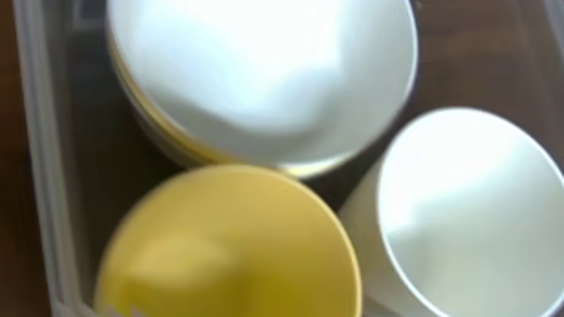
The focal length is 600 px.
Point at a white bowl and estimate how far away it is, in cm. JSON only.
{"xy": [260, 17], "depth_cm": 26.6}
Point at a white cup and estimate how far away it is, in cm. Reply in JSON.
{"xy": [460, 222], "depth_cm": 25.0}
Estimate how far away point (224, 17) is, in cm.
26.2
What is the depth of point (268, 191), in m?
0.178
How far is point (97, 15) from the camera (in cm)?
27.1
